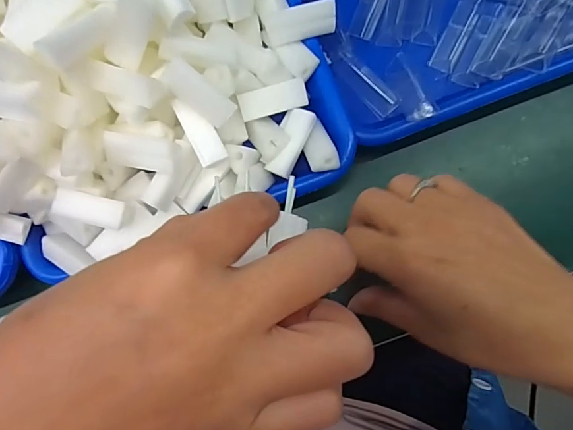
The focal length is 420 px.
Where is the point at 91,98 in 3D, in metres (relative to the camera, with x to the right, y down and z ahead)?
(-0.120, -0.071, 0.253)

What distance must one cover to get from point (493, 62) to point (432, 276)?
0.181 metres

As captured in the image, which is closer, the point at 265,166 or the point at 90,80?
the point at 90,80

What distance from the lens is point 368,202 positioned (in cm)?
24.2

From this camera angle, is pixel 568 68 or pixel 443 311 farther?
pixel 568 68

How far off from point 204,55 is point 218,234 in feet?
0.550

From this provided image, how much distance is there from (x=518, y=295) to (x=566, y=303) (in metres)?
0.019

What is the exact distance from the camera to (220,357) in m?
0.110

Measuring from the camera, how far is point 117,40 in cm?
22.6

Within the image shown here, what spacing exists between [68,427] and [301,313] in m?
0.072

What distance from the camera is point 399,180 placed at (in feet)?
0.807

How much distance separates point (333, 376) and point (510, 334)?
111 mm

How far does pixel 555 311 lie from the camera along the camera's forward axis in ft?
0.604

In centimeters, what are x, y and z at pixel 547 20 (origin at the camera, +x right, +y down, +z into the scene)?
(17.2, -12.8, 29.0)

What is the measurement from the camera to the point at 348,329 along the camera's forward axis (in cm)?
11.6

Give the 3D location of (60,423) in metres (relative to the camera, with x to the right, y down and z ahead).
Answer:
(-0.060, 0.055, 0.107)

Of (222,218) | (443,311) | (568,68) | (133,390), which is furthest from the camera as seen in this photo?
(568,68)

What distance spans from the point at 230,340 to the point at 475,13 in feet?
0.987

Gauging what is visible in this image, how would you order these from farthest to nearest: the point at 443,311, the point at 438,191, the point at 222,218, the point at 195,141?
the point at 195,141, the point at 438,191, the point at 443,311, the point at 222,218

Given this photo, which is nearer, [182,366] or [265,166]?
[182,366]

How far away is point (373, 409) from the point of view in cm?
42.7

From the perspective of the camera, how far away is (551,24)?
0.288 meters

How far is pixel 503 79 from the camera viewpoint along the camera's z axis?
293 mm
